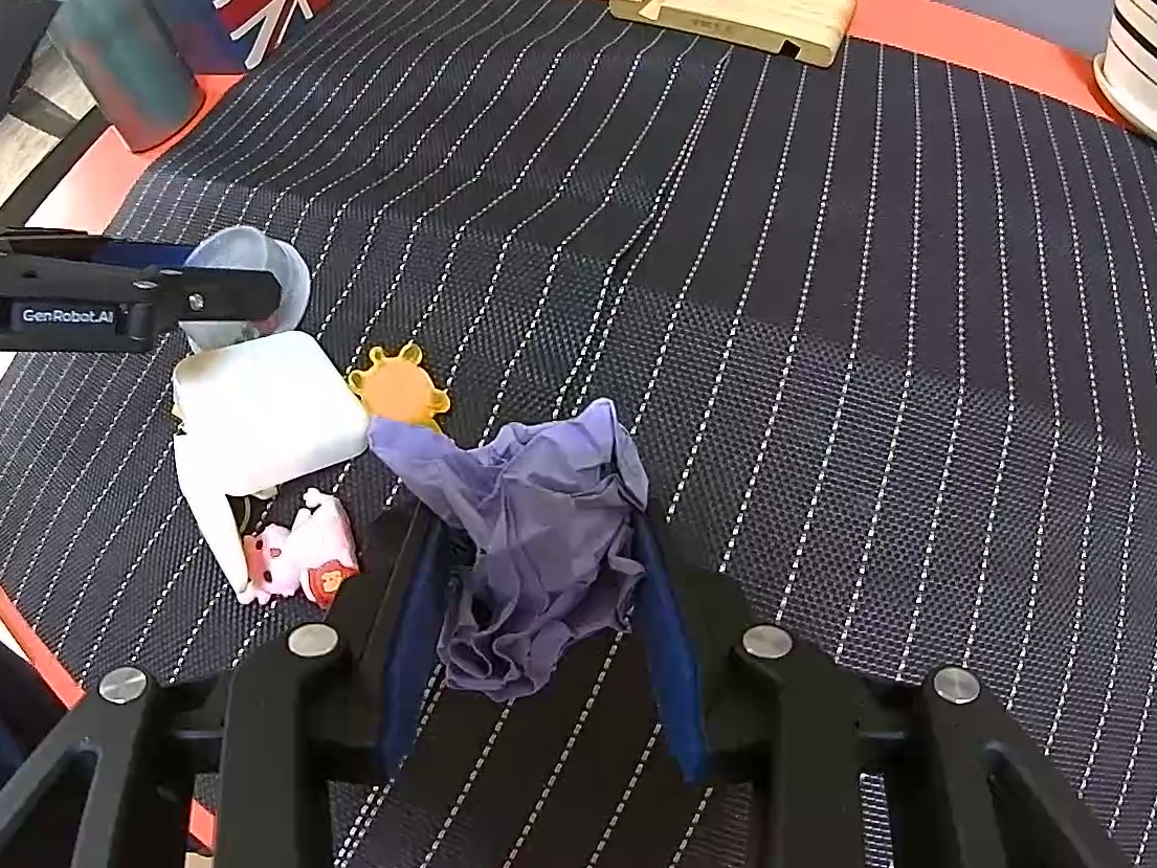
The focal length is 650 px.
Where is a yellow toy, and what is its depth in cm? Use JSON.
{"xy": [397, 390], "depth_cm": 20.5}
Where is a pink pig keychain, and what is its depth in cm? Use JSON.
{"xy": [315, 555], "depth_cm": 17.9}
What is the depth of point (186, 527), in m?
0.204
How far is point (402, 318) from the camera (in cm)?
23.3
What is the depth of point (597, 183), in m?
0.256
